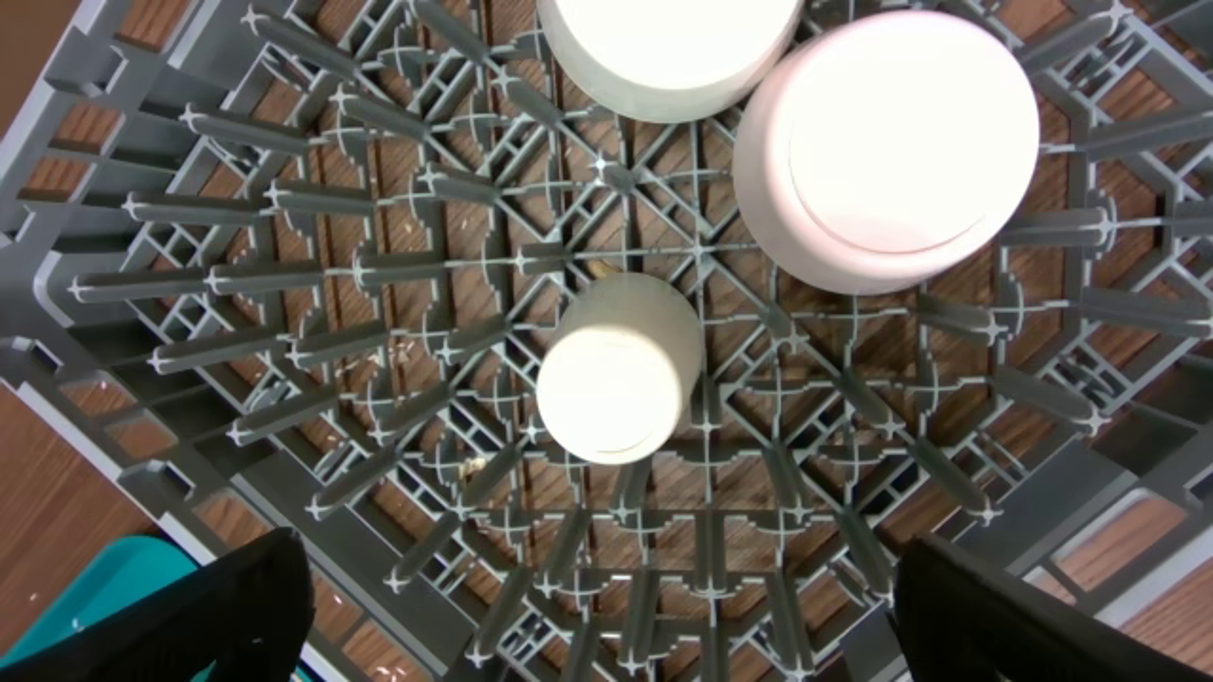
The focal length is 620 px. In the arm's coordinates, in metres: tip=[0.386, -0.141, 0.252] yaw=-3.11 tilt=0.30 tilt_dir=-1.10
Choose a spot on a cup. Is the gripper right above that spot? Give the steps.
Cup: pixel (886, 148)
Going straight down, the gripper lands at: (652, 373)
Error right in the image ≈ 0.084 m
Error up in the image ≈ 0.083 m
Image right, in the arm's axes = (cos(yaw), sin(yaw)) = (cos(-3.11), sin(-3.11)) = (-1.000, -0.032)
Image up, in the arm's axes = (-sin(yaw), cos(yaw)) = (0.032, -1.000)
Move = error right × image right + error up × image up = 0.084 × (-1.000, -0.032) + 0.083 × (0.032, -1.000) = (-0.081, -0.086) m
Goal = tip + move = (0.386, -0.141) + (-0.081, -0.086) = (0.305, -0.227) m
Distance to move = √((-0.081)² + (-0.086)²) = 0.118 m
Lined up (within 0.02 m)? 0.118 ≥ 0.02, so no
